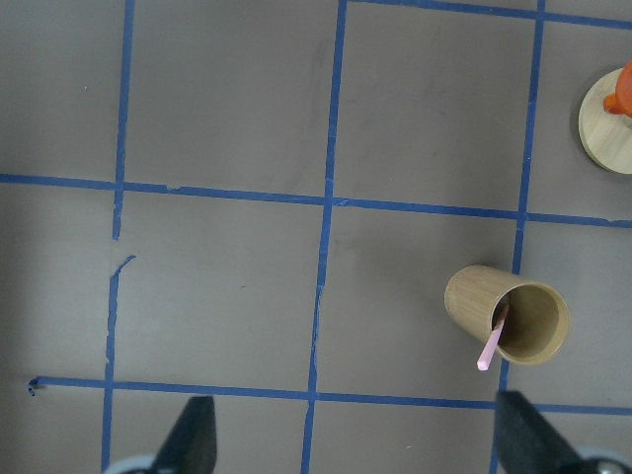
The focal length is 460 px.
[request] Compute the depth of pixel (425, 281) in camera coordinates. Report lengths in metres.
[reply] About 0.554 metres.
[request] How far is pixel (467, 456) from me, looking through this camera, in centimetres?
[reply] About 57.1 centimetres.
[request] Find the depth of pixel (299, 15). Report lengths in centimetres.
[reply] About 52.6 centimetres.
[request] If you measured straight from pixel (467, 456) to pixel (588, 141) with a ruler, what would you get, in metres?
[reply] About 0.409 metres.
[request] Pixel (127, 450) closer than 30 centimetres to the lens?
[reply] No.
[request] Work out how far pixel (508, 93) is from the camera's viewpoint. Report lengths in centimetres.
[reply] About 54.3 centimetres.
